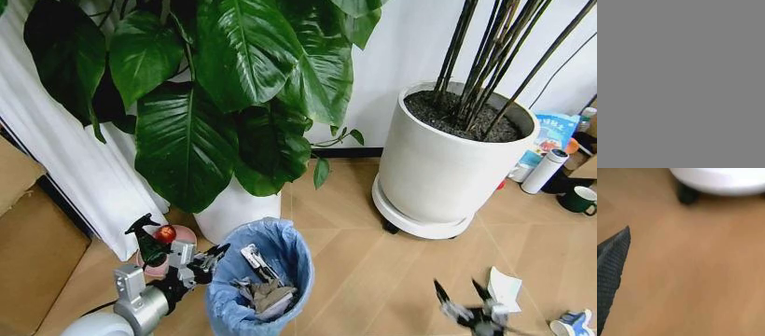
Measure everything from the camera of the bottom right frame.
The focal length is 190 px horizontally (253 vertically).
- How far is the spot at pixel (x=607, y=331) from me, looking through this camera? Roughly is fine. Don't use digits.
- thirty-five centimetres
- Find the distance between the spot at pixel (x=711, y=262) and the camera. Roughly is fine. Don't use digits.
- forty centimetres
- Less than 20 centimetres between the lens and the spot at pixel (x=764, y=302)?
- no
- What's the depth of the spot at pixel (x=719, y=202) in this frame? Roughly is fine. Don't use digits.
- fifty-two centimetres
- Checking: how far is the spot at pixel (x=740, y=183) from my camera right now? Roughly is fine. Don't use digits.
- forty-one centimetres
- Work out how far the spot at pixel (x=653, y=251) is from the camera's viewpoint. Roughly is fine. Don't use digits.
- forty-five centimetres
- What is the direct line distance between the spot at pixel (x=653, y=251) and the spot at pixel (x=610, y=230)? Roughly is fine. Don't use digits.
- fifteen centimetres
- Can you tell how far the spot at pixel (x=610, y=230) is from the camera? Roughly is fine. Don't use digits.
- fifty-two centimetres
